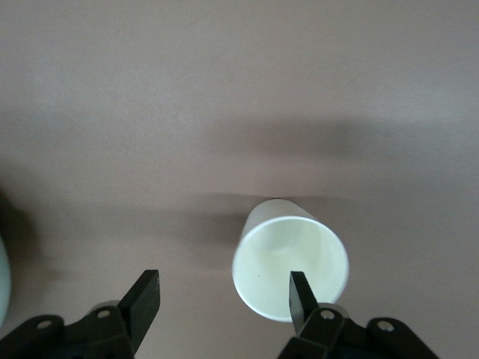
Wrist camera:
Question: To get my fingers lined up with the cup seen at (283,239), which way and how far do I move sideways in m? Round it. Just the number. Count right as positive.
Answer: 0.05

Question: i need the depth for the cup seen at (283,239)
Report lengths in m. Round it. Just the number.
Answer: 0.27

